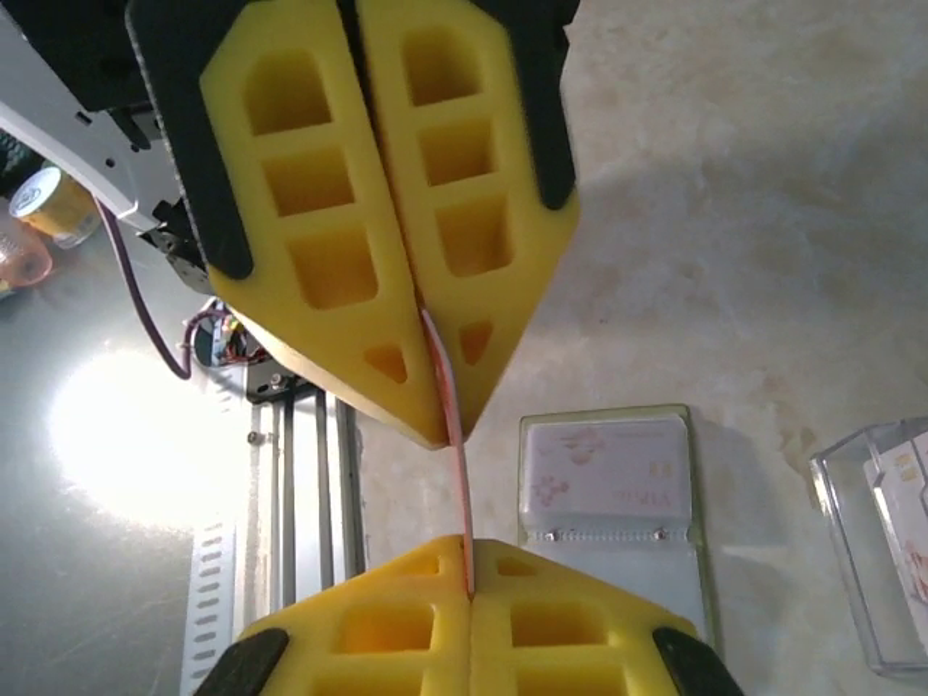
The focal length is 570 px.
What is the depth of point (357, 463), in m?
0.414
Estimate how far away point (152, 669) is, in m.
0.392
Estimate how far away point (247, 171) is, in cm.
7.5
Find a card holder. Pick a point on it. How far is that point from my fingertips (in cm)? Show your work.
Where the fingertips would meet: at (468, 569), depth ≈ 9.3 cm
Card holder: at (606, 477), depth ≈ 33.4 cm
Forward = object depth - fingertip depth = 33.4 - 9.3 = 24.1 cm
Right of the fingertips ≈ 8.3 cm
Down from the fingertips ≈ 3.7 cm
Straight-line distance = √(forward² + right² + down²) = √(24.1² + 8.3² + 3.7²) = 25.8 cm
